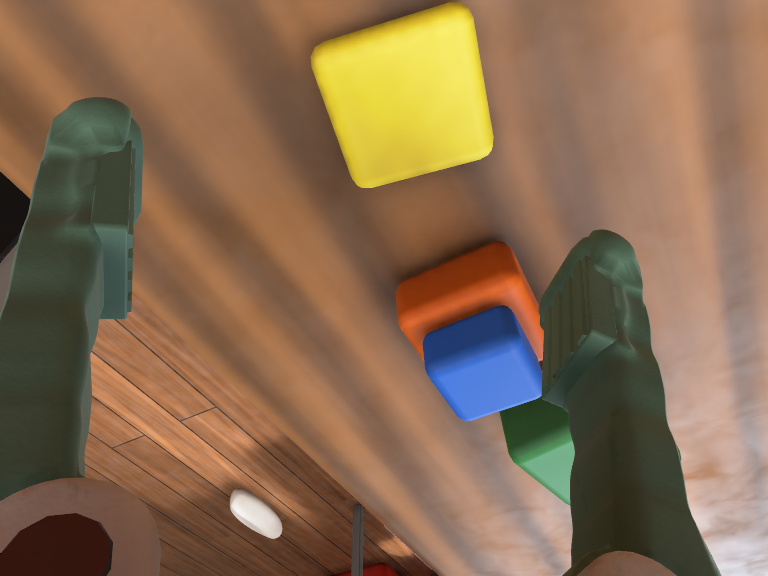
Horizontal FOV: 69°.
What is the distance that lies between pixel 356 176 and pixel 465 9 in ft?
0.199

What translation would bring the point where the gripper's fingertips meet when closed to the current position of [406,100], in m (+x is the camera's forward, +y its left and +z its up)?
(0.036, -0.012, 0.041)

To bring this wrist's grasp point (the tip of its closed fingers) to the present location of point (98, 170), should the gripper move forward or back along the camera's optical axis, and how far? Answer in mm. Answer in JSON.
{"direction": "back", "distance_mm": 35}

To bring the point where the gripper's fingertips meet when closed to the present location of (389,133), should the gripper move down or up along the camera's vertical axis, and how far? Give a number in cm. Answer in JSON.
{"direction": "up", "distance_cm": 3.3}

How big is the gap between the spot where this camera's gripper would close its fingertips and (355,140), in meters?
0.054

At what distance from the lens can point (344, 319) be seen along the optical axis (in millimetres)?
244

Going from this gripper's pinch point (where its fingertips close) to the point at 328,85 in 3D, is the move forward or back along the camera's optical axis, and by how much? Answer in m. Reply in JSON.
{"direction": "forward", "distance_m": 0.033}

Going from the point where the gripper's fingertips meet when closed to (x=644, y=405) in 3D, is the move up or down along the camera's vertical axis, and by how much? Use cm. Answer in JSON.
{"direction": "down", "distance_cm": 3.7}

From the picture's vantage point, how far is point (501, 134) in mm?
191

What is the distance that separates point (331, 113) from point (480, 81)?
0.047 m

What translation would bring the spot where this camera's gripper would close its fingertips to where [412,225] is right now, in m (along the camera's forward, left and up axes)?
(0.079, -0.016, 0.007)

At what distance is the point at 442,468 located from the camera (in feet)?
1.044

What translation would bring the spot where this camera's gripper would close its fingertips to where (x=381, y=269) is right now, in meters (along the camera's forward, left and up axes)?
(0.092, -0.004, -0.009)

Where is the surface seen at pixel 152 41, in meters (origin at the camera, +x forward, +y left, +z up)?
(0.170, 0.071, 0.075)

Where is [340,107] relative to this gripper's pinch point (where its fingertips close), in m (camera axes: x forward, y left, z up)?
(0.037, 0.009, 0.039)

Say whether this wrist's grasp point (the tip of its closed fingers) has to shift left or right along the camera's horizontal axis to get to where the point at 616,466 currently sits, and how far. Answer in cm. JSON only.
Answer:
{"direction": "right", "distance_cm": 4.1}

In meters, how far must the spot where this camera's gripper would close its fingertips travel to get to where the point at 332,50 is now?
0.061

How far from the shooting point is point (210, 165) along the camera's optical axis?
196mm

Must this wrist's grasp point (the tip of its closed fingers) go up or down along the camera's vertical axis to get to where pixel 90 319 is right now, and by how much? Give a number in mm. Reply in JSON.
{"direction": "down", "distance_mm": 22}

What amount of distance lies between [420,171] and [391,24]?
0.046m
